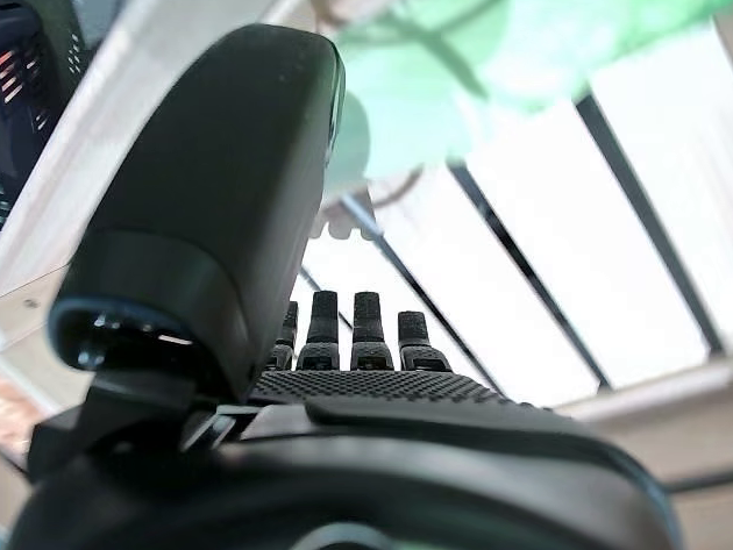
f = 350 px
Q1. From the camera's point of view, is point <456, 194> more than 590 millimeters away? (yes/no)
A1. no

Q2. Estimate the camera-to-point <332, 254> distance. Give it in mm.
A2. 289

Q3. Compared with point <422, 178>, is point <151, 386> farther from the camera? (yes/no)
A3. no

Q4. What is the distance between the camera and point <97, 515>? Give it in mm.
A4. 41

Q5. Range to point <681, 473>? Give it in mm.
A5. 237

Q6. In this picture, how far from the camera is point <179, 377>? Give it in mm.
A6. 54

